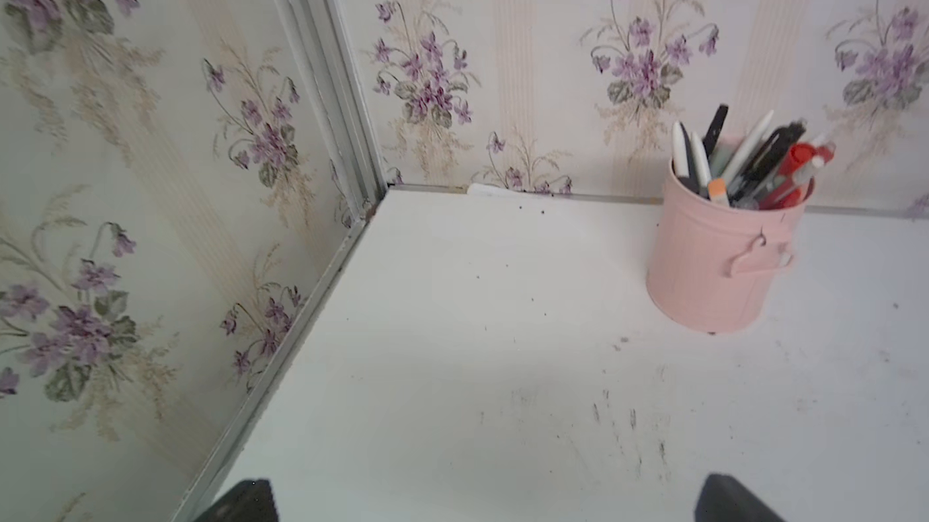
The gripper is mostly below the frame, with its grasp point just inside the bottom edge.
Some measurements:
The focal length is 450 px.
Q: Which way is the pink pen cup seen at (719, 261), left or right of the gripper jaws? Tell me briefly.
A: Easy: right.
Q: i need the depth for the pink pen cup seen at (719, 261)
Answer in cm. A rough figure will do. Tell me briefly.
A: Somewhere near 31cm.
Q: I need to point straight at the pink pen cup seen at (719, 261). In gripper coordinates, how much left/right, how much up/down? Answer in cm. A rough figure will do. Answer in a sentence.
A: It's 16cm right and 6cm down in the gripper's frame.
